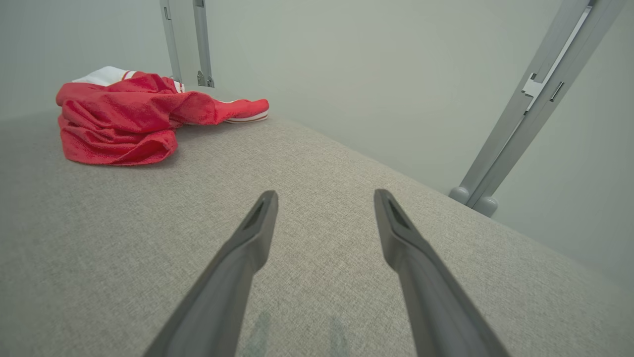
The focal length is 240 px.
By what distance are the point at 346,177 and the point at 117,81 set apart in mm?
336

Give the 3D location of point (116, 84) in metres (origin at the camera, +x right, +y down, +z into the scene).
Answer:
(-0.263, -0.122, 0.311)

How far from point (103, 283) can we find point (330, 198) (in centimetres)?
17.9

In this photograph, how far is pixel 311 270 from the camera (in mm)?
172

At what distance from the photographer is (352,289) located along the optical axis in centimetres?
16.3

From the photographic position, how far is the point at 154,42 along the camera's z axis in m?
0.66

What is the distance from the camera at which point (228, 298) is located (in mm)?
63

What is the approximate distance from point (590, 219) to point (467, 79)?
0.35 metres

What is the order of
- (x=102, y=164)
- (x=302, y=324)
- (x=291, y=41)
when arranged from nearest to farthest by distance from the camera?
(x=302, y=324) < (x=102, y=164) < (x=291, y=41)

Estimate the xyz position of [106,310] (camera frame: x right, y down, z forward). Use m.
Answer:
(-0.124, 0.079, 0.137)

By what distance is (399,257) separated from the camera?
0.264 feet

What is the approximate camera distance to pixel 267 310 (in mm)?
146

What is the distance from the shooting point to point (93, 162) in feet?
0.78

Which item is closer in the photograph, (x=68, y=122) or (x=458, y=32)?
(x=68, y=122)

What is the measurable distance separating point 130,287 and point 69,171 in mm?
166

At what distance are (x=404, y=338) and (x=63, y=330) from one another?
0.637ft

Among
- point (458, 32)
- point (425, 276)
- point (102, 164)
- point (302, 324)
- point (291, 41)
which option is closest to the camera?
point (425, 276)

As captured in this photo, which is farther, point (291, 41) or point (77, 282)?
point (291, 41)

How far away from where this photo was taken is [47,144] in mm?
264

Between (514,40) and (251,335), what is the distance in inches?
20.99

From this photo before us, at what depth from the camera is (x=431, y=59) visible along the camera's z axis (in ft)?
1.51

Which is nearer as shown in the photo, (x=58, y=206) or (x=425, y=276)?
(x=425, y=276)

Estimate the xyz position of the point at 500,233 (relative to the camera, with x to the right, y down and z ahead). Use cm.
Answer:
(18.8, 5.9, 24.6)
